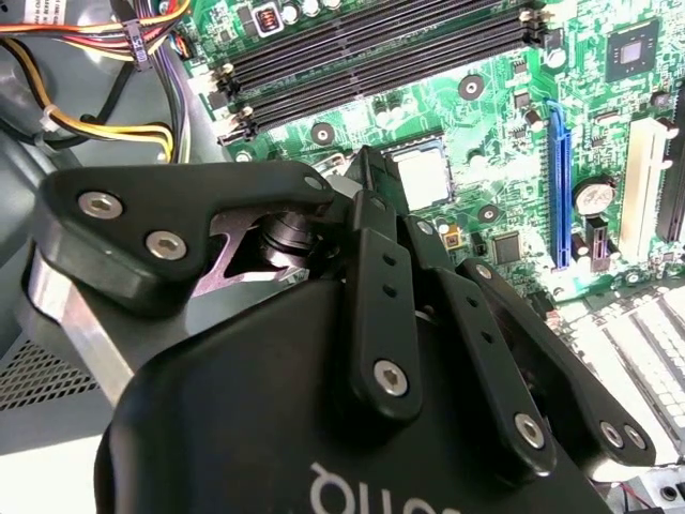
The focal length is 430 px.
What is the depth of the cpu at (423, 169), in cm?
24.3
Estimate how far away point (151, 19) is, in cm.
15.4
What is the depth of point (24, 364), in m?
0.168
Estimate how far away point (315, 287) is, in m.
0.090
